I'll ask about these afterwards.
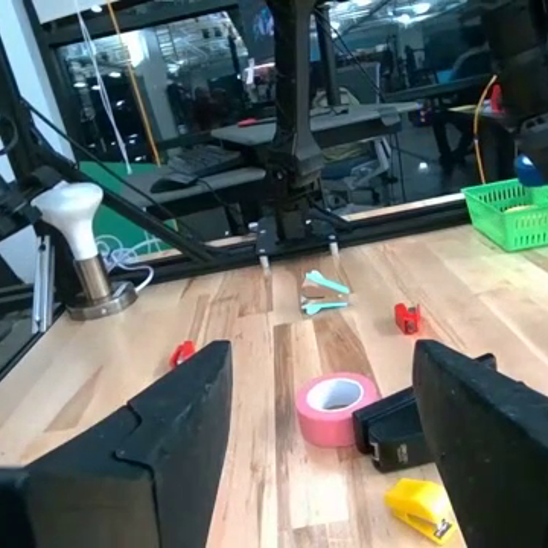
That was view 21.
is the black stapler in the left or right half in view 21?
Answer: Right
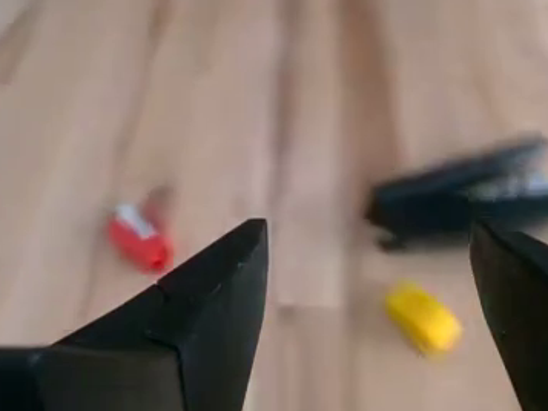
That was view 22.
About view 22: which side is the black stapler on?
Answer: Right
